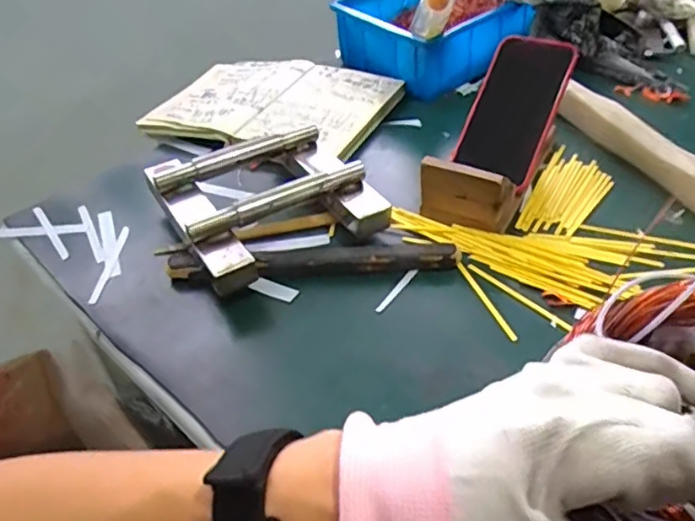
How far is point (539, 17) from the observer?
814 millimetres

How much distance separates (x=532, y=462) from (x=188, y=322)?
39.2cm

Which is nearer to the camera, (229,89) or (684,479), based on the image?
(684,479)

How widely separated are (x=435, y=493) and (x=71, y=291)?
0.46 m

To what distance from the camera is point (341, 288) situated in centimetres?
53.7

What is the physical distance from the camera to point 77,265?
59.5cm

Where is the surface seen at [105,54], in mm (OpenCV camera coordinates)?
(-465, -396, 1181)

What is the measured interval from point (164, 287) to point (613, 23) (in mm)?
686

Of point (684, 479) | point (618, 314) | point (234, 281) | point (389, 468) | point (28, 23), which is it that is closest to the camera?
point (684, 479)

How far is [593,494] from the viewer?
0.19m

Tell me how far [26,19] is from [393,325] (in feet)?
2.55

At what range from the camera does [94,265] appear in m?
0.59

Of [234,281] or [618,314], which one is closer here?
[618,314]

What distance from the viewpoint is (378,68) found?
83.2 centimetres

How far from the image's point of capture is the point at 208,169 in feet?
1.99

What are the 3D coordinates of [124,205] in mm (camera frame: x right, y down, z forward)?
(-237, -59, 655)

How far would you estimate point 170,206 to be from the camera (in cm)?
59.7

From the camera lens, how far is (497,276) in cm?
54.1

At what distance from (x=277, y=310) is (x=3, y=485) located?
0.949ft

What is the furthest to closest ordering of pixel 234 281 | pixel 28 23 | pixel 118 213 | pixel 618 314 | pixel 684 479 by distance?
pixel 28 23
pixel 118 213
pixel 234 281
pixel 618 314
pixel 684 479

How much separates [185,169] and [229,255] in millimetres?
112

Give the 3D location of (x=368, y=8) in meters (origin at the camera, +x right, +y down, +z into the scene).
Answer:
(0.030, -0.360, 0.881)

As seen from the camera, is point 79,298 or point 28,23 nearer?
point 79,298
